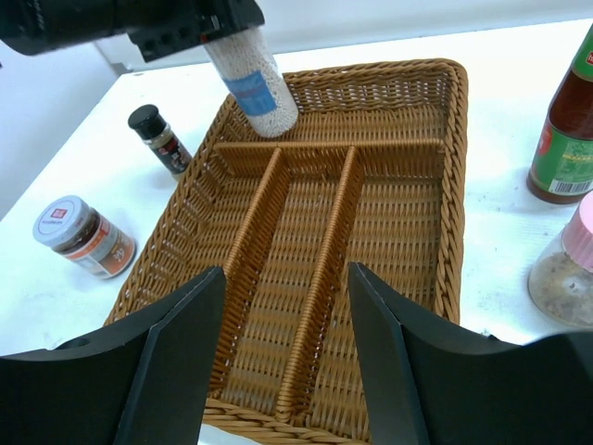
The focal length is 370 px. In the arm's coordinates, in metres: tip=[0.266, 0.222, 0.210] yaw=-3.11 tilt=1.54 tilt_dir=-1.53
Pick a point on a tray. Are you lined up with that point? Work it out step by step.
Tray: at (361, 184)
Spot straight below the gripper: (364, 384)
Offset right in the picture: about 0.022 m
Offset up in the picture: about 0.199 m
Picture right, in the arm's axes = (cos(yaw), sin(yaw)) = (cos(-3.11), sin(-3.11)) = (-1.000, -0.032)
Picture up, in the arm's axes = (-sin(yaw), cos(yaw)) = (0.032, -1.000)
Move = offset right * picture right + offset up * picture up = 0.022 * (-1.000, -0.032) + 0.199 * (0.032, -1.000) = (-0.016, -0.200) m
New position = tip + move = (0.266, 0.222) + (-0.016, -0.200) = (0.250, 0.022) m
Length of the move = sqrt((-0.016)^2 + (-0.200)^2) = 0.201 m
Lined up (within 0.02 m)? 0.201 >= 0.02, so no
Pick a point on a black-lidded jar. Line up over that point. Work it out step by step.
Black-lidded jar: at (146, 120)
Spot straight below the gripper: (364, 384)
Offset right in the picture: about -0.206 m
Offset up in the picture: about 0.289 m
Picture right, in the arm's axes = (cos(yaw), sin(yaw)) = (cos(-3.11), sin(-3.11)) = (-1.000, -0.032)
Picture up, in the arm's axes = (-sin(yaw), cos(yaw)) = (0.032, -1.000)
Move = offset right * picture right + offset up * picture up = -0.206 * (-1.000, -0.032) + 0.289 * (0.032, -1.000) = (0.215, -0.282) m
New position = tip + move = (0.266, 0.222) + (0.215, -0.282) = (0.481, -0.060) m
Length of the move = sqrt(0.215^2 + (-0.282)^2) = 0.355 m
Lined up already (within 0.02 m)? 0.355 >= 0.02, so no
